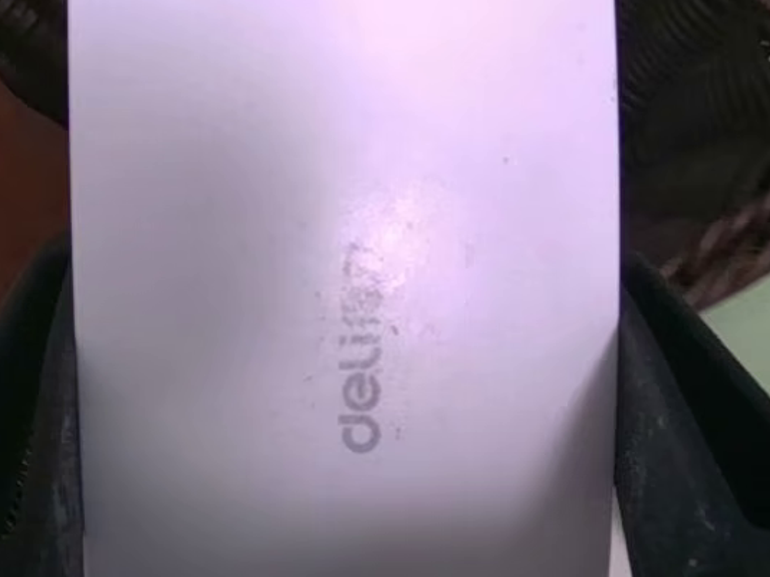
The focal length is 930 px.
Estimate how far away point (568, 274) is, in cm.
11.7
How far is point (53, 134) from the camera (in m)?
0.277
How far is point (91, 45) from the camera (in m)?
0.115
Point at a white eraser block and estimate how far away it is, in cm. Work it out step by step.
Location: (348, 112)
Edges: (73, 272), (617, 265)
Size in pixels = sqrt((617 - 73)^2 + (272 - 265)^2) = 544 px
True size: about 6.9 cm
Depth = focal length * true size / size in pixels = 930 * 6.9 / 544 = 11.8 cm
